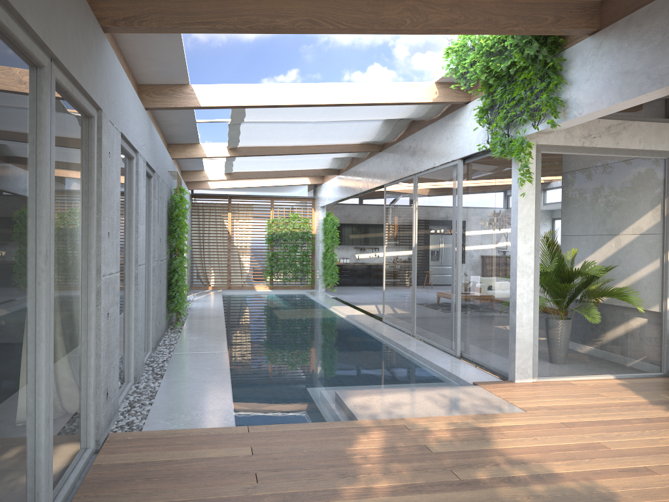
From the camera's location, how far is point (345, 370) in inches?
290

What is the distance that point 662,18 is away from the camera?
4335 mm

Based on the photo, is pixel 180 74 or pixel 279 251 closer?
pixel 180 74

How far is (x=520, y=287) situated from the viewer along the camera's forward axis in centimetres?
642

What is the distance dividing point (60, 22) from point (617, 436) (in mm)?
4845

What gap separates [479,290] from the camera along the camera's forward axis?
297 inches

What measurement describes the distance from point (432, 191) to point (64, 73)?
6447 millimetres

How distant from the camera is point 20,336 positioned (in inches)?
107

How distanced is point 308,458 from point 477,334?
4.08 metres

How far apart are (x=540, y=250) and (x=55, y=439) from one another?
17.0 ft

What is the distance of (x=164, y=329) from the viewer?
9.57 meters

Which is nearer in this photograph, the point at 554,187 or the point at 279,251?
the point at 554,187

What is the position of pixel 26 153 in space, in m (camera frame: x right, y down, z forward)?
(-1.48, -0.47, 2.78)

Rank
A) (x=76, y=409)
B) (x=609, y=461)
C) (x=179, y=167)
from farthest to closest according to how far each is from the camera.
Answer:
(x=179, y=167), (x=609, y=461), (x=76, y=409)

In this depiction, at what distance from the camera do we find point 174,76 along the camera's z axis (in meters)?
6.59

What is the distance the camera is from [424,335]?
9.24m

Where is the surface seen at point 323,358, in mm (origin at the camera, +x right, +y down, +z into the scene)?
(-151, 1503, 8102)

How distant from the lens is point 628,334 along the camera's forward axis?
22.2 ft

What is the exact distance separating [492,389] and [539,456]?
1.93 meters

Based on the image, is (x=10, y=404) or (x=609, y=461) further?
(x=609, y=461)

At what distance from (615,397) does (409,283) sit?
14.9 ft

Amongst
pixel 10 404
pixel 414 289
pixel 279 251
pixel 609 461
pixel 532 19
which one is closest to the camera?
pixel 10 404

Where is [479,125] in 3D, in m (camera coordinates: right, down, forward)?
(1.77, -1.53, 7.06)
